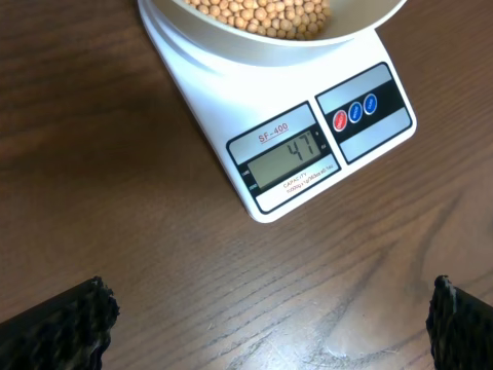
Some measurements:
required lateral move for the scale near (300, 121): Right
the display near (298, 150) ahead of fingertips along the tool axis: 0.15 m
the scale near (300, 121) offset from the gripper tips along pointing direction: 0.16 m
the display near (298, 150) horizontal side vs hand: Right
